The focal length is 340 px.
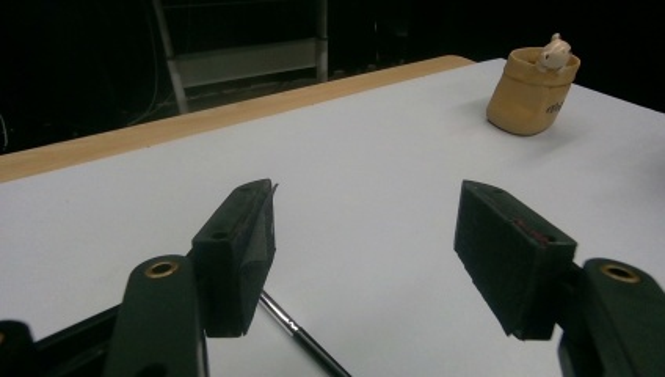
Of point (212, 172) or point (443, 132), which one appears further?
point (443, 132)

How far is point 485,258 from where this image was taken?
0.085 m

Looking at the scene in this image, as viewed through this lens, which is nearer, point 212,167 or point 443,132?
point 212,167

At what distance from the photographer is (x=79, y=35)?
49.44 inches

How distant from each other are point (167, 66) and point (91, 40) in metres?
0.284

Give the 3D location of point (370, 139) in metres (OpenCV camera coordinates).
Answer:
(0.042, -0.056, 0.383)

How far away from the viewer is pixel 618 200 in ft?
1.015

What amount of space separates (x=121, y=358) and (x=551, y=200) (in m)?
0.346

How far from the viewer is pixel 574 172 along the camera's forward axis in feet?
1.125

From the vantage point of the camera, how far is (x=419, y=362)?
19.3cm

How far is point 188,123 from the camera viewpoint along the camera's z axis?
0.445 meters

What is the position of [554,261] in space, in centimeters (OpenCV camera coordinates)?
(4.4, 1.4, 6.7)

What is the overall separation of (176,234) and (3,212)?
0.148 metres

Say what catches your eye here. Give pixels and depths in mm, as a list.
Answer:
- paintbrush [305,340]: 200 mm

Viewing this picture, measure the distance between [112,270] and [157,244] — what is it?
33 mm

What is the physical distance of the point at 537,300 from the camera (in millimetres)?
70

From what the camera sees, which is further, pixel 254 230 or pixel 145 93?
pixel 145 93

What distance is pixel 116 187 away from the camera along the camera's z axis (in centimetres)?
30.5
